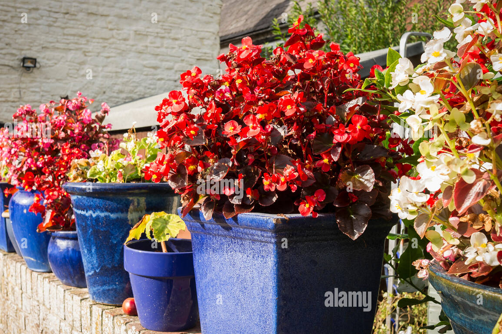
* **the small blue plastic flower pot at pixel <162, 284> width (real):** 11.5 cm
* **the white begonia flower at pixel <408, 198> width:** 4.3 cm
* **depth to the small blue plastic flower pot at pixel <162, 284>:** 136.2 cm
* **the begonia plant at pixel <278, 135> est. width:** 36.5 cm
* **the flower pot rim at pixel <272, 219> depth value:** 100.5 cm
